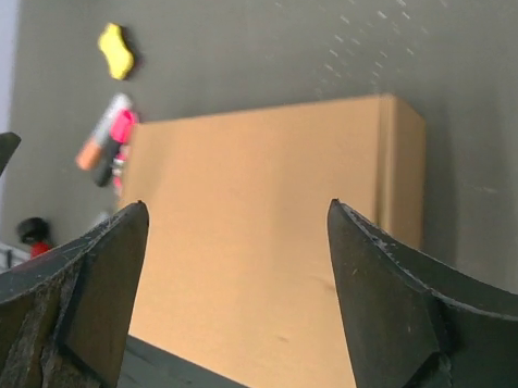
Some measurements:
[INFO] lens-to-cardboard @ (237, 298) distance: 284 mm.
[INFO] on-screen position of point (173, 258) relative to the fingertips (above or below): Below.
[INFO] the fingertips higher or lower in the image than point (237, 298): Higher.
